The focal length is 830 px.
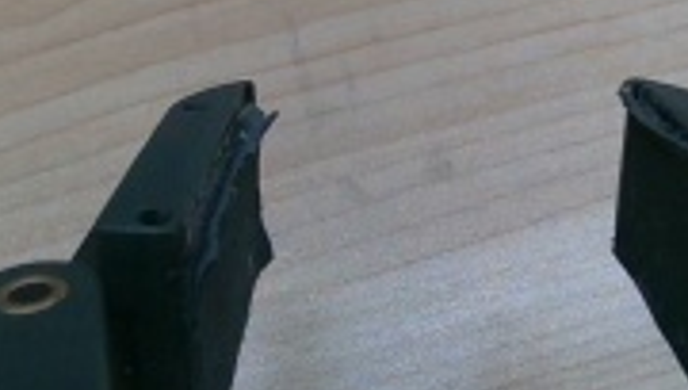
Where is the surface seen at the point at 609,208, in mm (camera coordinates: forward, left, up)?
(151, -48, -2)

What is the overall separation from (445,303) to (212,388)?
6.9 cm

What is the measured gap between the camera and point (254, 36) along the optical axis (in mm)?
167

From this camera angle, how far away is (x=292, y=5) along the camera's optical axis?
170 millimetres

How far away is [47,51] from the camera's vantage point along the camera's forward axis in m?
0.167

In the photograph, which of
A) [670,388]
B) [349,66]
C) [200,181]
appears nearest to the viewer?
[200,181]

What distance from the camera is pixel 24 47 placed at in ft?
0.551

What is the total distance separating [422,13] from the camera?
0.168 meters

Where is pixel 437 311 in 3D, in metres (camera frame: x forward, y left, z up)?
(0.145, -0.016, -0.019)

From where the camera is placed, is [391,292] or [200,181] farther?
[391,292]

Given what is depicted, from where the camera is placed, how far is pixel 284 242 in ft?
0.493

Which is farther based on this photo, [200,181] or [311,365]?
[311,365]

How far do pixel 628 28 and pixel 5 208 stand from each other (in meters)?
0.126

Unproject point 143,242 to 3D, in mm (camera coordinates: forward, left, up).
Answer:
(74, 18, -4)

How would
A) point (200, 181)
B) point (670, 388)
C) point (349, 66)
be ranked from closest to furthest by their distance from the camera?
point (200, 181), point (670, 388), point (349, 66)

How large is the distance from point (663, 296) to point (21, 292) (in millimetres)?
66

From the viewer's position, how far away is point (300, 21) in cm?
16.9

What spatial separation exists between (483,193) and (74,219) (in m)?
0.075

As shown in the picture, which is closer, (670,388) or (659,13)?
(670,388)

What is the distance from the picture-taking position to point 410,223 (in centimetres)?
15.1

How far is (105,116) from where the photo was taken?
6.35 inches

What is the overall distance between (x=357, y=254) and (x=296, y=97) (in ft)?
0.111
